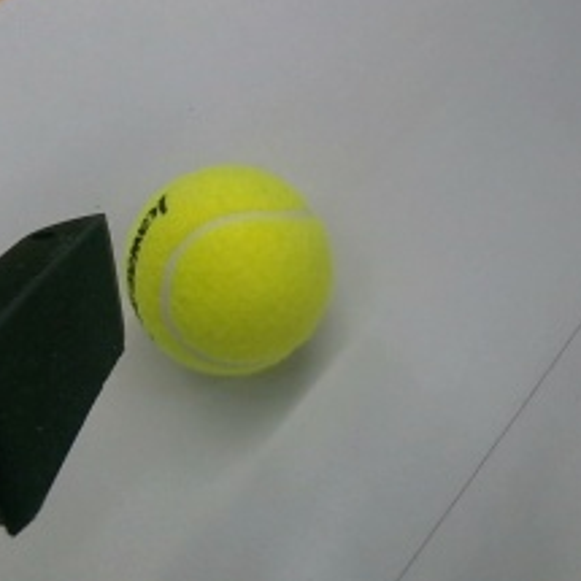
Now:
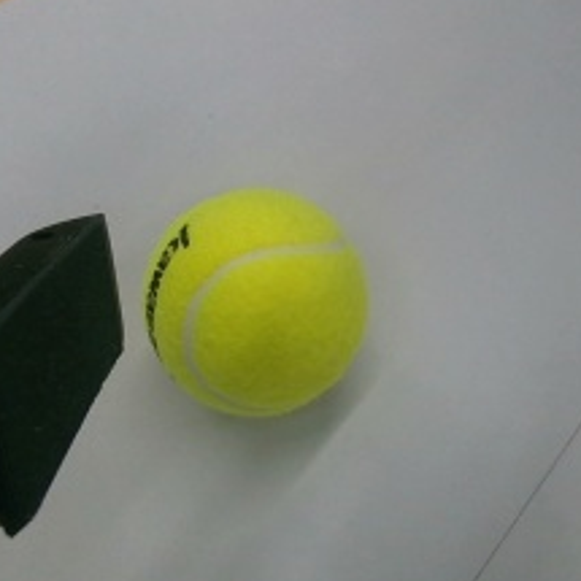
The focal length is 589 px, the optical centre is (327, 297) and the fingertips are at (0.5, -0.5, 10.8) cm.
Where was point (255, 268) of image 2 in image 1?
[226, 230]
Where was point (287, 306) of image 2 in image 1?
[256, 265]
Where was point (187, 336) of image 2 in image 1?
[164, 293]
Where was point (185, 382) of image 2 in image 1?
[162, 340]
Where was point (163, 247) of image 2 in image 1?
[143, 215]
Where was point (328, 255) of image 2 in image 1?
[294, 221]
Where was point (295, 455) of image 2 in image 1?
[266, 415]
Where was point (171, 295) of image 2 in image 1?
[149, 257]
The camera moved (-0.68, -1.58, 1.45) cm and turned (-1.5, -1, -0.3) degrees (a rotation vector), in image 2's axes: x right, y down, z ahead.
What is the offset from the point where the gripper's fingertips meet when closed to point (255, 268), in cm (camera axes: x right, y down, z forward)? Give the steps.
Match in image 1: (226, 230)
Lens distortion: small
With the camera's turn undone = (226, 230) rotated by (1.5, 1, 0.3) degrees = (237, 214)
Shift in y = 214 - 268 = -54 px
Pixels from centre = 214 - 297 = -83 px
Depth = (focal length * move down - pixels from centre * move ahead) / shift = (589 * (-1.58) - (-83) * 1.45) / (-54) = (-930.62 - (-120.35)) / (-54) = -810.27 / (-54) = 15.0 cm
Right of the camera = (x - centre x) * depth / focal length = (255 - 327) * 15.0 / 589 = -1.8 cm
Down from the camera = (y - centre y) * depth / focal length = (268 - 297) * 15.0 / 589 = -0.7 cm
Offset = (right, down, depth) - fingertips = (-1.8, -0.7, 15.0) - (0.5, -0.5, 10.8) = (-2.3, -0.2, 4.2) cm
Between the fingers? no
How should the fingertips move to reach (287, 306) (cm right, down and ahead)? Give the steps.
Match in image 1: (256, 265)
Lens distortion: small
With the camera's turn undone = (256, 265) rotated by (1.5, 1, 0.3) degrees = (267, 249)
Shift in y = 249 - 306 = -57 px
Pixels from centre = 249 - 297 = -48 px
Depth = (focal length * move down - pixels from centre * move ahead) / shift = (589 * (-1.58) - (-48) * 1.45) / (-57) = (-930.62 - (-69.6)) / (-57) = -861.02 / (-57) = 15.1 cm
Right of the camera = (x - centre x) * depth / focal length = (287 - 327) * 15.1 / 589 = -1.0 cm
Down from the camera = (y - centre y) * depth / focal length = (306 - 297) * 15.1 / 589 = 0.2 cm
Offset = (right, down, depth) - fingertips = (-1.0, 0.2, 15.1) - (0.5, -0.5, 10.8) = (-1.5, 0.7, 4.3) cm
Between the fingers? no
